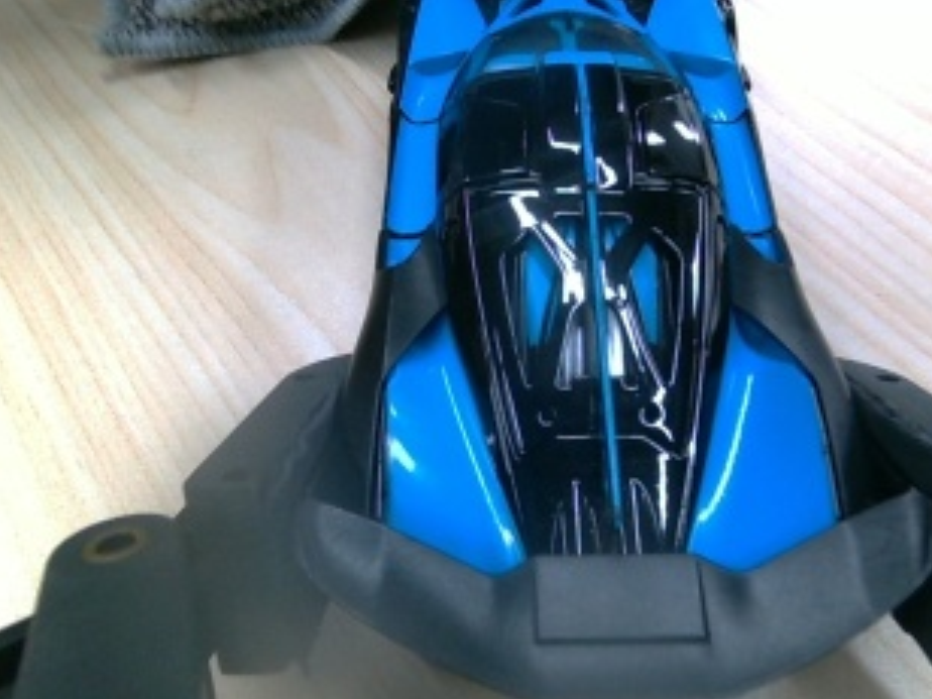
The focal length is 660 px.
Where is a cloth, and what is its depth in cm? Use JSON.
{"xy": [161, 28], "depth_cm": 15.5}
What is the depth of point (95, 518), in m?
0.102
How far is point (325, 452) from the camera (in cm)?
7.4
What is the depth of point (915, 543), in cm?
6.4
